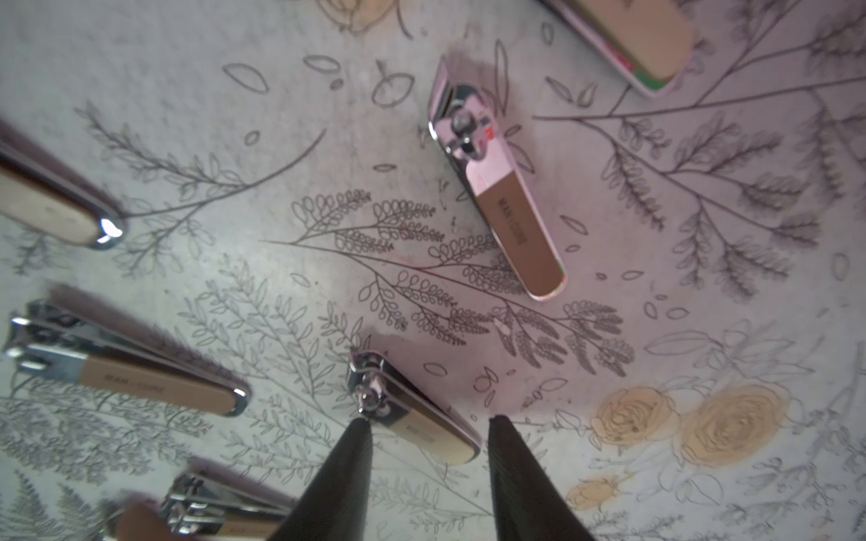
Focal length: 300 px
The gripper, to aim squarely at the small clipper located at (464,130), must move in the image up.
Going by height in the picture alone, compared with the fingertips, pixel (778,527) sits lower.
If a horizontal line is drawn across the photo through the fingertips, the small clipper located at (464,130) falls above it.
